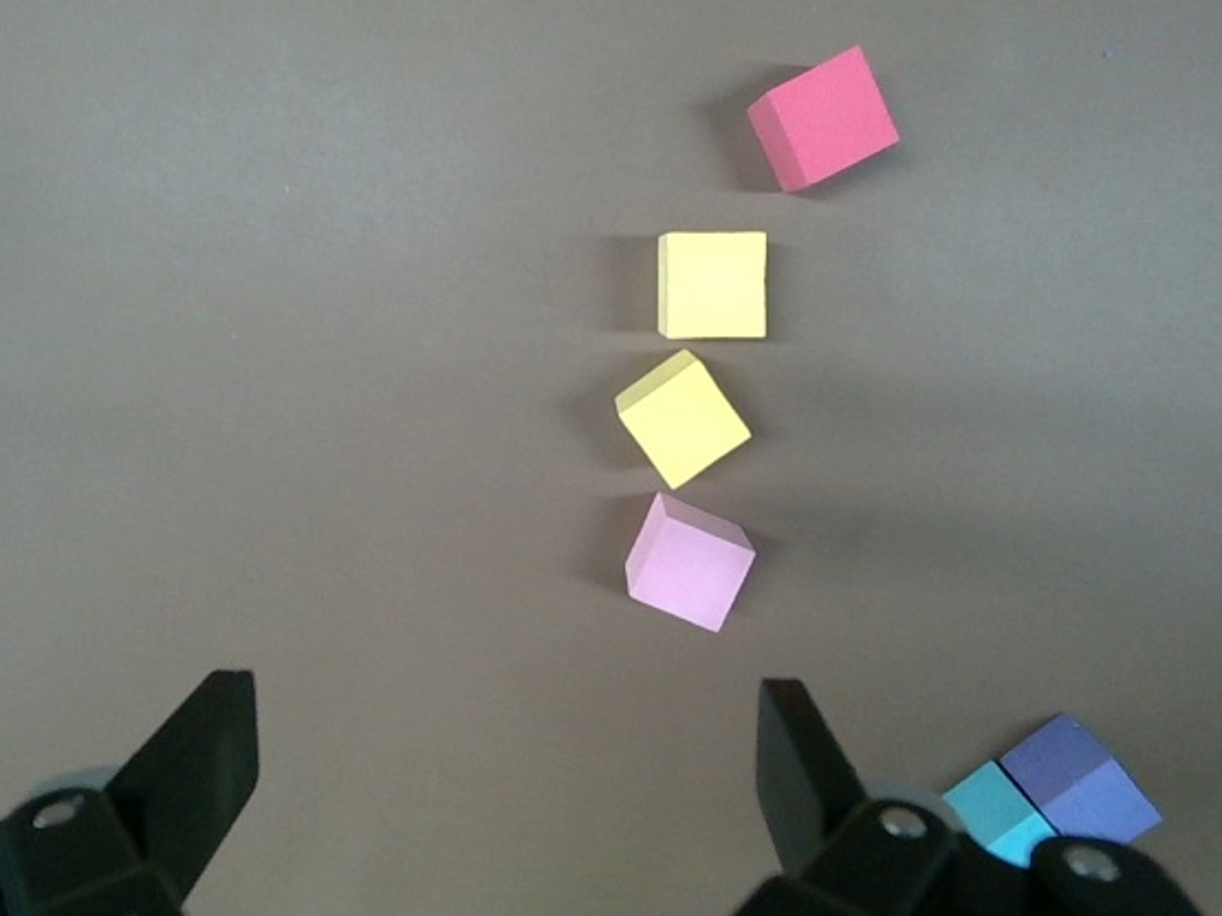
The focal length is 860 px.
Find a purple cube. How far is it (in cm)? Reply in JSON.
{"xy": [1062, 767], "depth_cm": 58.1}
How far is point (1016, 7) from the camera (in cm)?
54.7
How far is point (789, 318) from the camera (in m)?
0.58
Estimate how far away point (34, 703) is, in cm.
63.6
